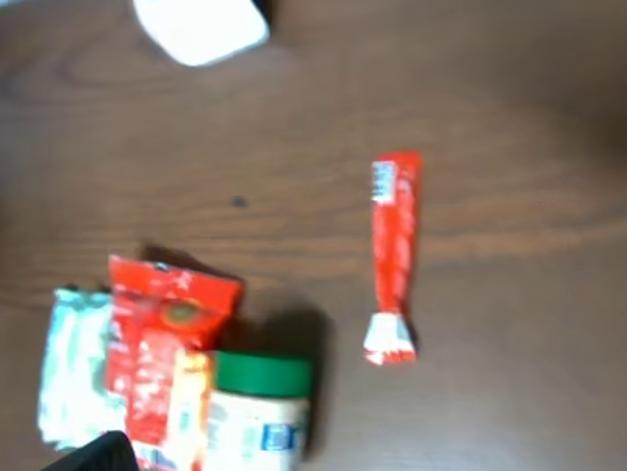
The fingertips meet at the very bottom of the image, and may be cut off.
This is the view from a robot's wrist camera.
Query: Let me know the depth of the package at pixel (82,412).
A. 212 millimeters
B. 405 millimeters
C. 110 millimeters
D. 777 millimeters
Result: B.
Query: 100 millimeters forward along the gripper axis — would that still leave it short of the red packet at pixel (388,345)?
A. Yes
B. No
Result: A.
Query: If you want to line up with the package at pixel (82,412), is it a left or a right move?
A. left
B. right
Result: A.
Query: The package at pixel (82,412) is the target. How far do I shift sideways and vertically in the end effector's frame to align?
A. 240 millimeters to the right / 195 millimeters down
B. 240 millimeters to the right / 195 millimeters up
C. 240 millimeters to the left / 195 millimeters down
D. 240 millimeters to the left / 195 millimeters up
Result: C.
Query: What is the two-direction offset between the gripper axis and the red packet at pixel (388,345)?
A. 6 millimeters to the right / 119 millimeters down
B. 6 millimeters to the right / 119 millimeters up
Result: A.
